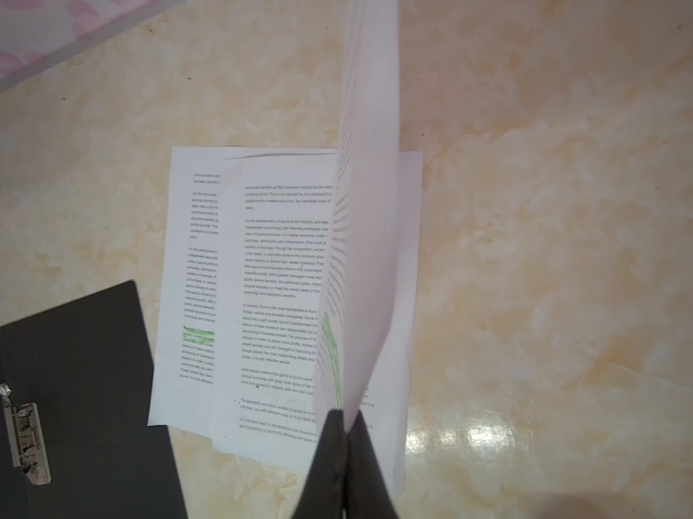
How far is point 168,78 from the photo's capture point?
1.075 ft

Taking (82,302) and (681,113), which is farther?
(82,302)

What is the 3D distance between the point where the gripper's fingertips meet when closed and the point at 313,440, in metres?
0.232

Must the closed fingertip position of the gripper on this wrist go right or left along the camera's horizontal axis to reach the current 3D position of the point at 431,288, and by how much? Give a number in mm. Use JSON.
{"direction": "right", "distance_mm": 78}

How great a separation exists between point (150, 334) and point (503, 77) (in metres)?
0.435

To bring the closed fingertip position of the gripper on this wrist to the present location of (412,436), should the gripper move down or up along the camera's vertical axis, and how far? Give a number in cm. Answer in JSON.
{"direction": "down", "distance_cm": 10.2}

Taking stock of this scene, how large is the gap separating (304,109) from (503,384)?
11.83 inches

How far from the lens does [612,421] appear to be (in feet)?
0.766

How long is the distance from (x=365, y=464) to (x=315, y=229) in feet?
0.766

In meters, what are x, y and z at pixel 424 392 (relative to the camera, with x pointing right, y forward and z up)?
(0.070, 0.266, -0.113)

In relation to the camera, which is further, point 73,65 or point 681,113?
point 73,65

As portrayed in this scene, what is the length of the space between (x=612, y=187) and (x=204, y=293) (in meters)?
0.386

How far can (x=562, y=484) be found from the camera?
0.242m

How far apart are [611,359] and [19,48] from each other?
0.735 meters

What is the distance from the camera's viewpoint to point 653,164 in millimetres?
226

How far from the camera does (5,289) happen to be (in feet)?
1.289

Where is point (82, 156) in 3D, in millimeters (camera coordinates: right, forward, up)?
(-329, 359, 121)

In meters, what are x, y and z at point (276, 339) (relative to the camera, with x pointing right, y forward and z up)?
(-0.071, 0.299, -0.077)

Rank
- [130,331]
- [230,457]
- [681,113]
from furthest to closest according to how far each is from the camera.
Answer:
[130,331], [230,457], [681,113]

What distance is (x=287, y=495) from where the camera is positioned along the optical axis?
29.9cm

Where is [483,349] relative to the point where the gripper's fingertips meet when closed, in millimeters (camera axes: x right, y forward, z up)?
(121, 160, -23)

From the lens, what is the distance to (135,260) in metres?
0.341

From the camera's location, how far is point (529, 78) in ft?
0.801

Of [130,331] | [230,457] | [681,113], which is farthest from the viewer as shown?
[130,331]

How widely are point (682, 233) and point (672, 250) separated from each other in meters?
0.013

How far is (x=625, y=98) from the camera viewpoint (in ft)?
0.752

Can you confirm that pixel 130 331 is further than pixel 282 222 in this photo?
Yes
